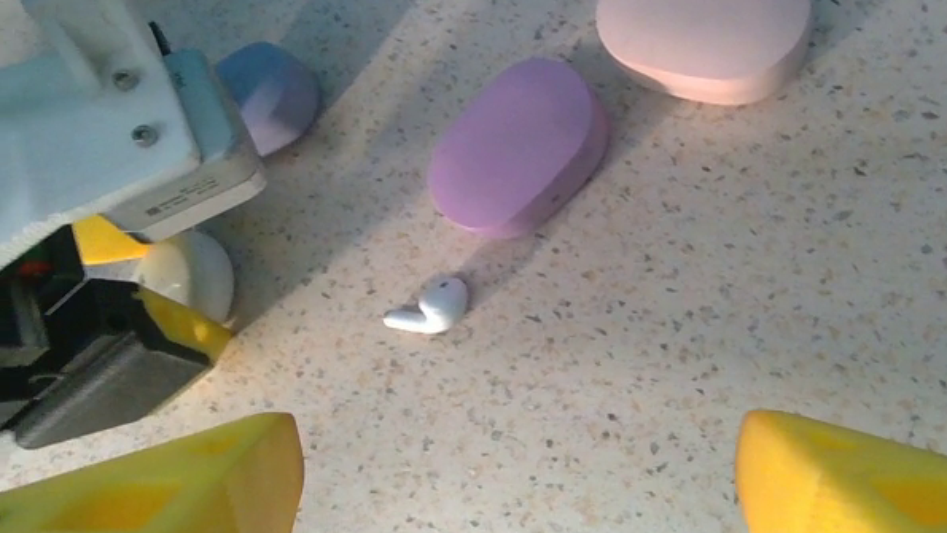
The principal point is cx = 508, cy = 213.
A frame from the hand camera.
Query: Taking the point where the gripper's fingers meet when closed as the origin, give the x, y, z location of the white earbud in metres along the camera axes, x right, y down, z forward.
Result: (-0.027, -0.005, 0.111)
